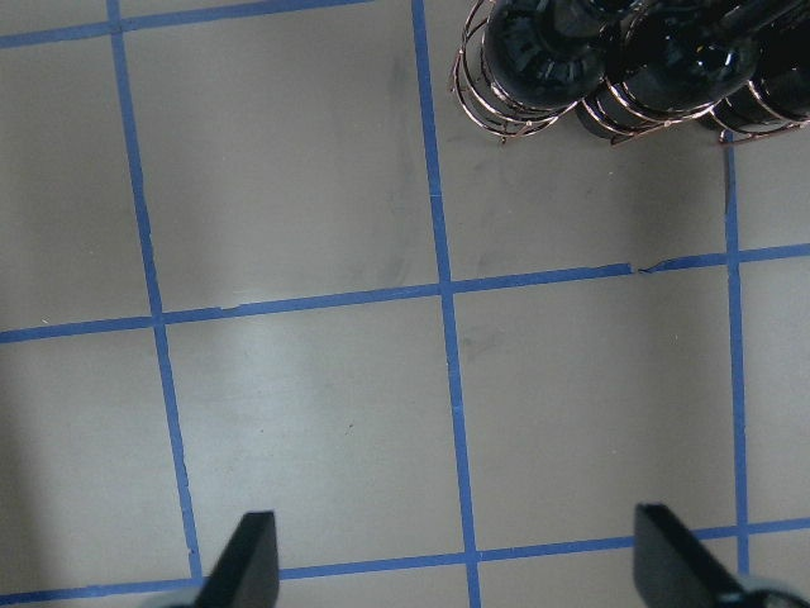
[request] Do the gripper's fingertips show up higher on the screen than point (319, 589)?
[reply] yes
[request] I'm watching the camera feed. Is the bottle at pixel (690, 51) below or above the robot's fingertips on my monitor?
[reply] above
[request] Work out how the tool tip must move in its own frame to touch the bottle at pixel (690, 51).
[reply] right 0.134 metres, then up 0.176 metres, then forward 0.158 metres
